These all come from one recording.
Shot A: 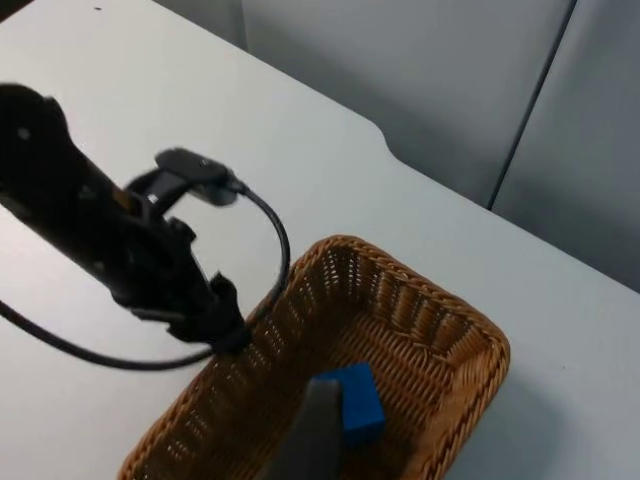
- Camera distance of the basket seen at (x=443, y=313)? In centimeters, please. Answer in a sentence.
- I'd say 52.4 cm.
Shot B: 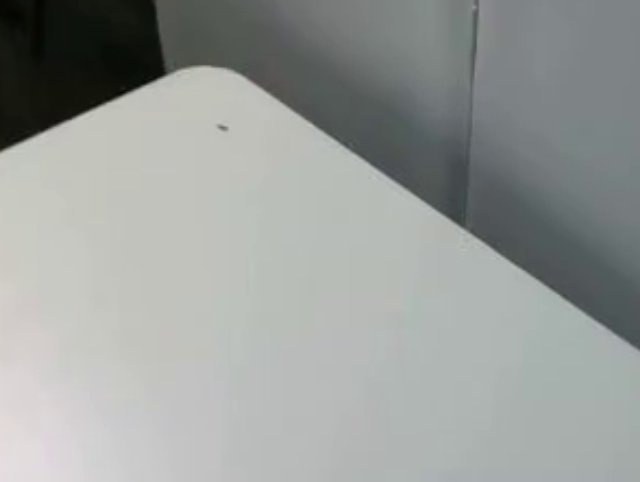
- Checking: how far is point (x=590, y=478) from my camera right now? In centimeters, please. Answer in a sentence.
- I'd estimate 75.9 cm.
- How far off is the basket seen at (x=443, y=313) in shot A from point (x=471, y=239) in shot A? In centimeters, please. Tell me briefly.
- approx 13.2 cm
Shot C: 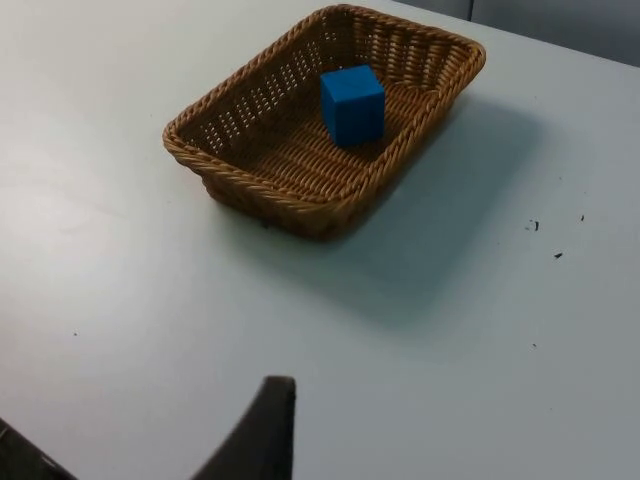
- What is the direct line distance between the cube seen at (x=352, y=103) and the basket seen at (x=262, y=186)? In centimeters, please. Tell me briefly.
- 13.7 cm
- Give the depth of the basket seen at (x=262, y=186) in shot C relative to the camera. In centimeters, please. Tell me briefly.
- About 47.3 cm from the camera.
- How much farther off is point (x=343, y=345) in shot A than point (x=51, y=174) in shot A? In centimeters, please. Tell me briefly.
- Something like 22.7 cm.
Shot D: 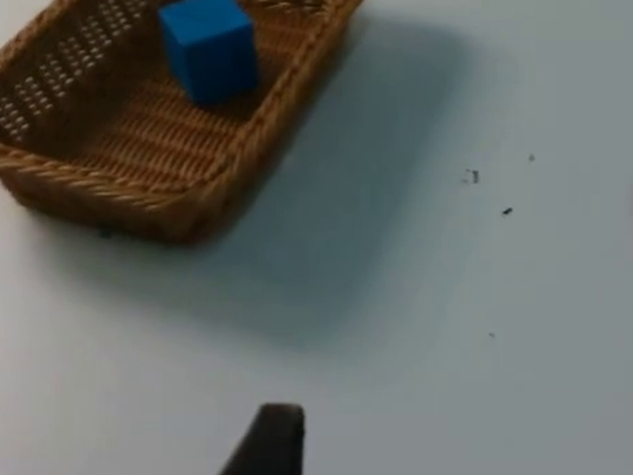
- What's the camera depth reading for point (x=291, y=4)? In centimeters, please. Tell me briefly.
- Approximately 65.1 cm.
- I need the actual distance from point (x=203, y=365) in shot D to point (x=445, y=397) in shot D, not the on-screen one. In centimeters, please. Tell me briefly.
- Just about 13.0 cm.
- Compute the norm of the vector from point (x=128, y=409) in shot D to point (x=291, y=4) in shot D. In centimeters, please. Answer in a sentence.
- That's roughly 35.3 cm.
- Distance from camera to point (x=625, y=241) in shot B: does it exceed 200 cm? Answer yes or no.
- No.
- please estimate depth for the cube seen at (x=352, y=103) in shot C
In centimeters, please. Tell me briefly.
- 55.2 cm from the camera.
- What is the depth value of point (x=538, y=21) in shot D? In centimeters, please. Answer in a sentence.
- It's roughly 64.5 cm from the lens.
